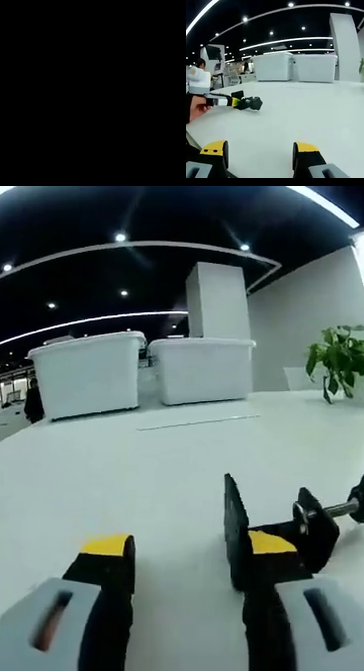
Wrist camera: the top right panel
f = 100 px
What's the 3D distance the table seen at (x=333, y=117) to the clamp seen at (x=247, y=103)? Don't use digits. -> Twenty-four centimetres
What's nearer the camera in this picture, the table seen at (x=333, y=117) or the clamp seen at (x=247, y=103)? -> The table
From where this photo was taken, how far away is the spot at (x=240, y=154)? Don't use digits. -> Twelve centimetres
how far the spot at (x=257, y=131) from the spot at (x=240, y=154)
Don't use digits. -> Seven centimetres
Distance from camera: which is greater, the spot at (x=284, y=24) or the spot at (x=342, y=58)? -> The spot at (x=284, y=24)
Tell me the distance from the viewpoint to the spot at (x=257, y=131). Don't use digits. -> Eighteen centimetres
